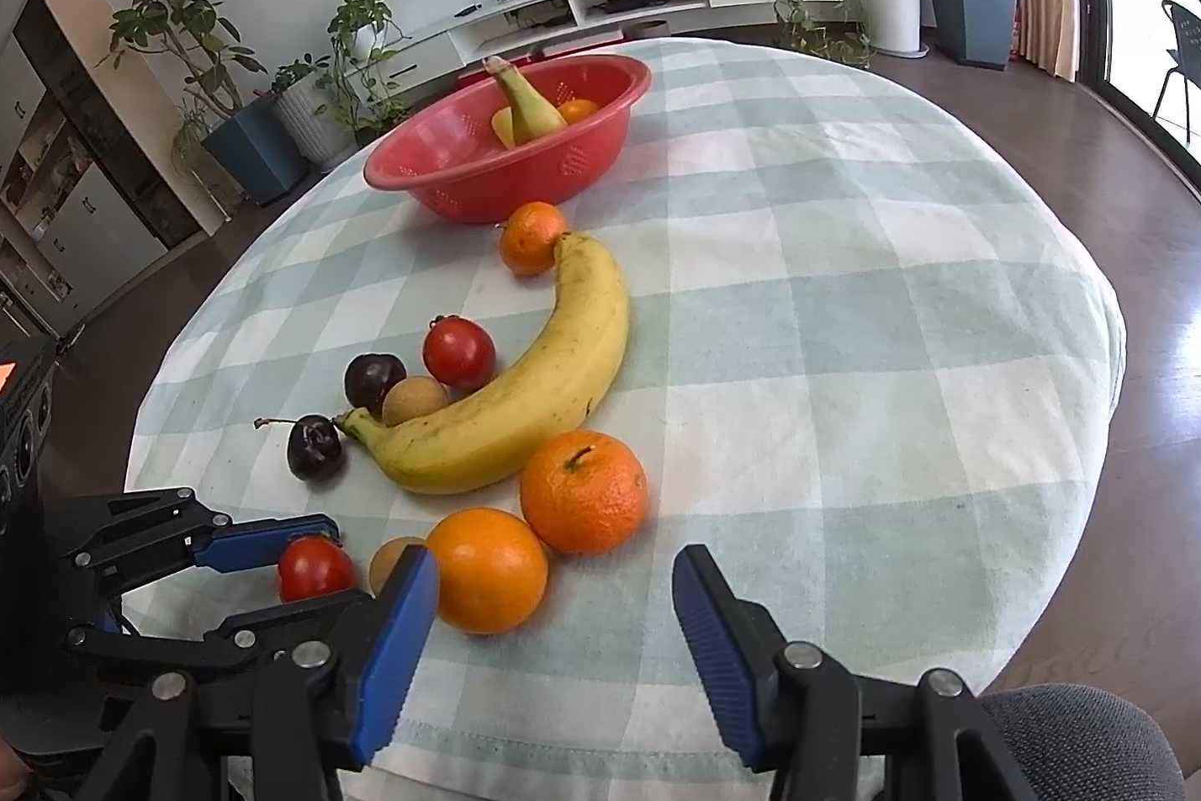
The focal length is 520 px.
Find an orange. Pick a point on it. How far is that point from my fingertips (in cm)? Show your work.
Where the fingertips would meet: pixel (556, 566), depth: about 12.9 cm
Orange: pixel (488, 570), depth: about 13.5 cm
Ahead = object depth - fingertip depth = 13.5 - 12.9 = 0.6 cm
Right of the fingertips: about -1.8 cm
Down from the fingertips: about 0.3 cm
Total distance = sqrt(ahead^2 + right^2 + down^2) = sqrt(0.6^2 + (-1.8)^2 + 0.3^2) = 1.9 cm
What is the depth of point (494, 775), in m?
0.12
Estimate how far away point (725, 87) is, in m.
0.33
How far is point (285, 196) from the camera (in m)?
2.22
